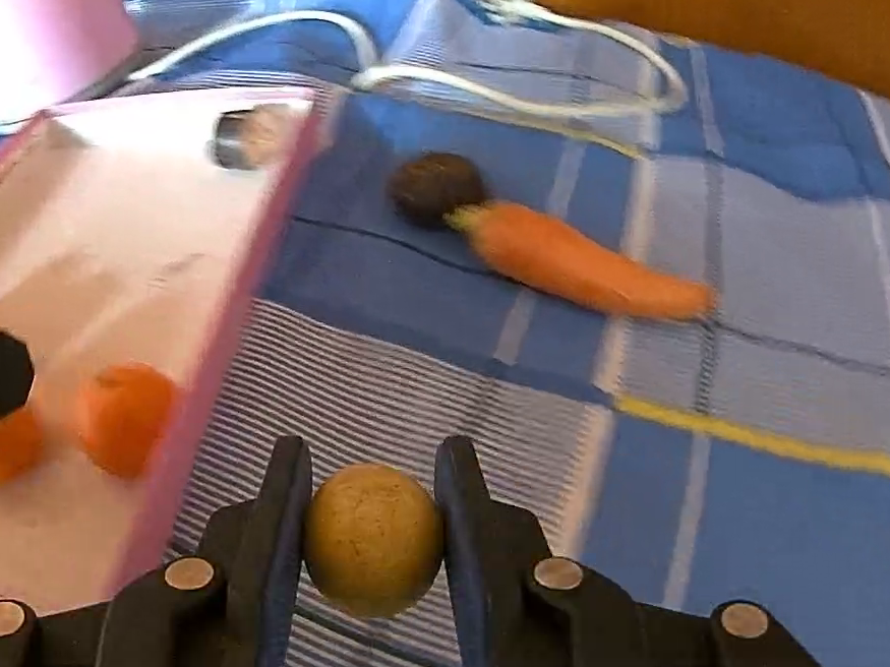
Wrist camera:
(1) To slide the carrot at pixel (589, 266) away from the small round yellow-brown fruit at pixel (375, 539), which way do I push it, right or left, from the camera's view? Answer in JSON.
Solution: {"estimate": "right"}
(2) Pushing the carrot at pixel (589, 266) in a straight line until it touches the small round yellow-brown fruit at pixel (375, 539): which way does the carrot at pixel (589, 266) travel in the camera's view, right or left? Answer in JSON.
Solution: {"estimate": "left"}
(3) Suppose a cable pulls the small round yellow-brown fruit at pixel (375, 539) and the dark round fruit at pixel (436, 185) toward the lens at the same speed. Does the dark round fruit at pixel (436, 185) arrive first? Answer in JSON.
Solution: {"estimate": "no"}
